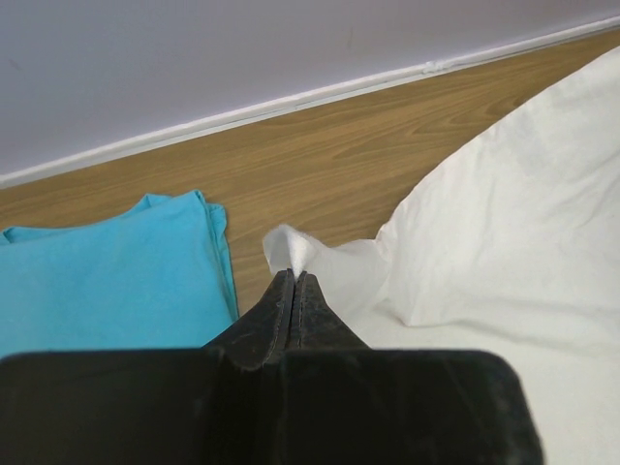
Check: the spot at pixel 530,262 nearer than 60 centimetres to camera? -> Yep
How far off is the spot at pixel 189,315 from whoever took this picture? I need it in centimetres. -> 36.1 centimetres
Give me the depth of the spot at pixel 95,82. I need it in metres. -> 0.352 metres
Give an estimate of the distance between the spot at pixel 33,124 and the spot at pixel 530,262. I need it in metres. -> 0.527 metres
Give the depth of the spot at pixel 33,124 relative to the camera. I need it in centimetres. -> 37.9 centimetres
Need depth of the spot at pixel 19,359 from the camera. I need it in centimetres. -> 3.3 centimetres
